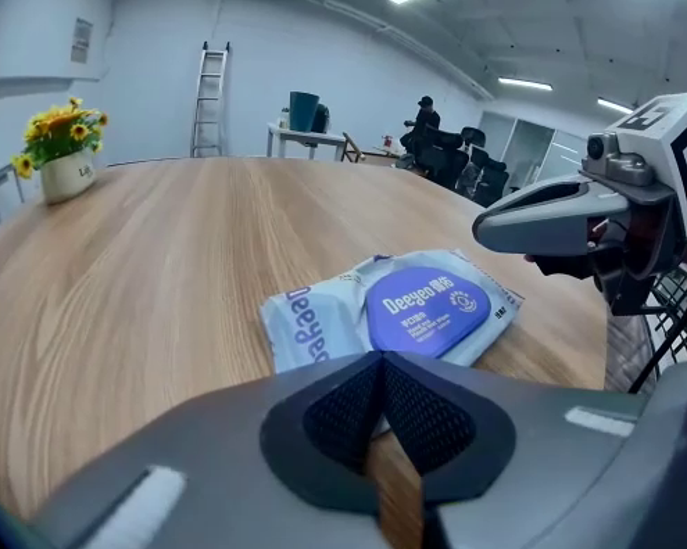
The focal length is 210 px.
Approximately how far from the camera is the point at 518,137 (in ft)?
11.16

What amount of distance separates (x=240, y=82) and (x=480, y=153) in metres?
3.61

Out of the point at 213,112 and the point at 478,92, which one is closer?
the point at 213,112

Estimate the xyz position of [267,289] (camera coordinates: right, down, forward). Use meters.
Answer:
(-0.063, 0.013, 0.172)

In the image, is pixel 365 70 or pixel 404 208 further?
pixel 365 70

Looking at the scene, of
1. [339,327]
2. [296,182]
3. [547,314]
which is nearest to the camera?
[339,327]

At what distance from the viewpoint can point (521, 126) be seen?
325.0 centimetres

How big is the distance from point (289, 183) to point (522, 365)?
0.44m

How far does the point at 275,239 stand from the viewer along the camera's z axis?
9.07 inches

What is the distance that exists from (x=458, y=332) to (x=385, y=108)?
4768 millimetres

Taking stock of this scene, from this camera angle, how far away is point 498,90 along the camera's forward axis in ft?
10.98

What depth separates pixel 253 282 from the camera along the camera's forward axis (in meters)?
0.18

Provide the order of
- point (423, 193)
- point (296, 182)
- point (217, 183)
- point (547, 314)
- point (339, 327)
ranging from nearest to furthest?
1. point (339, 327)
2. point (547, 314)
3. point (217, 183)
4. point (296, 182)
5. point (423, 193)

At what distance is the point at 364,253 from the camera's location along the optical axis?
0.23 m

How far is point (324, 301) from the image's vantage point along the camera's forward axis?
13.6 cm

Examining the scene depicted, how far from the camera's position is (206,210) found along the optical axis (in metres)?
0.26

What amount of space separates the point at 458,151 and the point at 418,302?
5.688ft

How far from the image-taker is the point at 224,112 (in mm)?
2583

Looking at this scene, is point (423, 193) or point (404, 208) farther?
point (423, 193)

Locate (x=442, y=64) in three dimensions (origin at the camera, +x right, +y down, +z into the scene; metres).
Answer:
(1.933, -4.483, 2.820)

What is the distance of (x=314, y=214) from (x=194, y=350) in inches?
8.90

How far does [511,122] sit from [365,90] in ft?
12.84

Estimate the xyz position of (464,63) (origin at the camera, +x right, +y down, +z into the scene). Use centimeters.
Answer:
(252.3, -473.1, 276.8)
